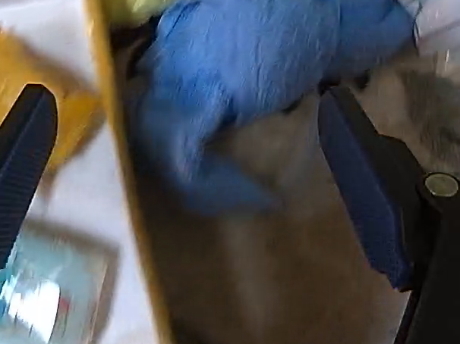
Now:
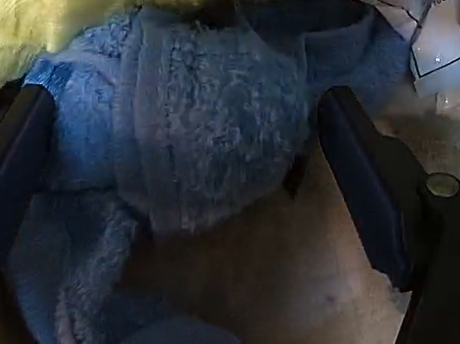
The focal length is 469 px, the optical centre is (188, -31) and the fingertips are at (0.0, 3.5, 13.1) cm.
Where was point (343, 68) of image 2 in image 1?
[365, 23]
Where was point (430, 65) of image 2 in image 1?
[427, 31]
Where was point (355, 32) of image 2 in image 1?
[375, 1]
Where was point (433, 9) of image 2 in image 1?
out of view
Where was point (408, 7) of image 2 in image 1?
out of view
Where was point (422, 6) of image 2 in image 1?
out of view
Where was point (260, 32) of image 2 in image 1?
out of view
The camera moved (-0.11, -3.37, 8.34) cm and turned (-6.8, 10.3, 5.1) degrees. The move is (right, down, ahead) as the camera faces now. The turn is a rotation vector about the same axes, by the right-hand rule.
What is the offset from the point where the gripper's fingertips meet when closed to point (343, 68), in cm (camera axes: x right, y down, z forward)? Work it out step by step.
Same point in image 1: (365, 23)
Lens distortion: large, but it has little effect on this depth
Corrected for the turn = (365, 23) rotated by (6.8, -10.3, -5.1) degrees = (275, -46)
Shift in y = -46 − 68 = -114 px
Pixels from centre = -46 − (-31) = -15 px
Depth = (focal length × move down − pixels from centre × move ahead) / shift = (469 × (-3.37) − (-15) × 8.34) / (-114) = (-1580.53 − (-125.1)) / (-114) = -1455.43 / (-114) = 12.8 cm
Right of the camera ≈ 4.5 cm
Down from the camera ≈ 2.9 cm
Offset = (right, down, depth) − fingertips = (4.5, 2.9, 12.8) − (0.0, 3.5, 13.1) = (4.5, -0.6, -0.3) cm
If I closed now, would that point be between the fingertips? maybe
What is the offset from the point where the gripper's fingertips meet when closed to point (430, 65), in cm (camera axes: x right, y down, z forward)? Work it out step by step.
Same point in image 1: (427, 31)
Lens distortion: large, but it has little effect on this depth
Corrected for the turn = (427, 31) rotated by (6.8, -10.3, -5.1) degrees = (329, -44)
Shift in y = -44 − 65 = -109 px
Pixels from centre = -44 − (-31) = -13 px
Depth = (focal length × move down − pixels from centre × move ahead) / shift = (469 × (-3.37) − (-13) × 8.34) / (-109) = (-1580.53 − (-108.42)) / (-109) = -1472.11 / (-109) = 13.5 cm
Right of the camera ≈ 7.8 cm
Down from the camera ≈ 3.1 cm
Offset = (right, down, depth) − fingertips = (7.8, 3.1, 13.5) − (0.0, 3.5, 13.1) = (7.8, -0.4, 0.4) cm
If I closed now, would that point be between the fingertips? no
